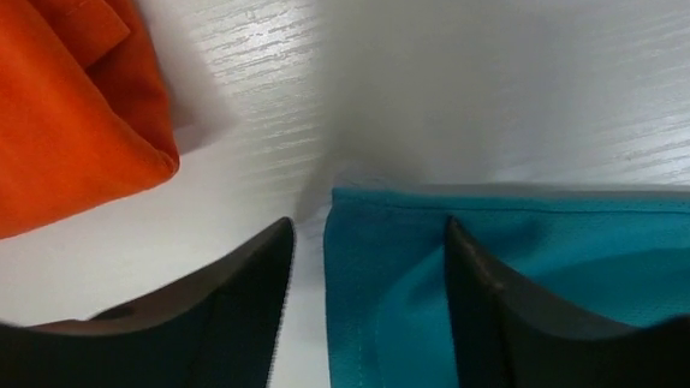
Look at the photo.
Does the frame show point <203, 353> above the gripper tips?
No
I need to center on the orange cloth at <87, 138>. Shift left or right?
Left
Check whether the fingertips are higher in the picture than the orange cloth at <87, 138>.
No
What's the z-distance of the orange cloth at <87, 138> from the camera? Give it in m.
0.115 m
